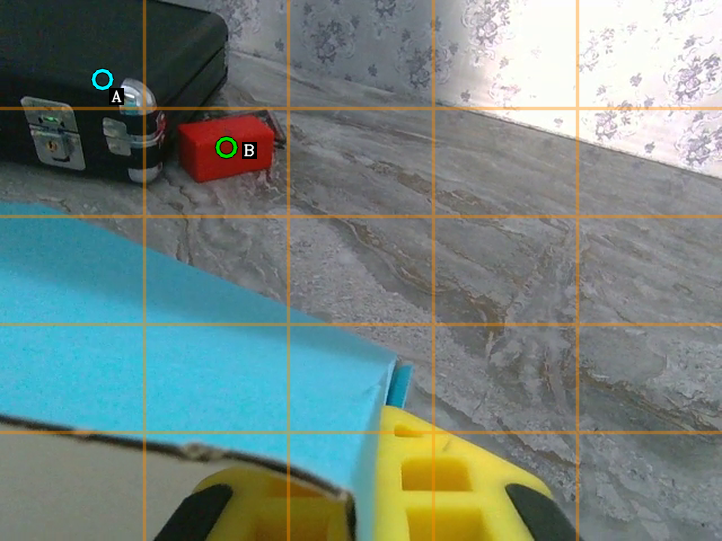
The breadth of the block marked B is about 0.040 meters.
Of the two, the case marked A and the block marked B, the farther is the block.
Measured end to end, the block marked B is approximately 0.066 meters.
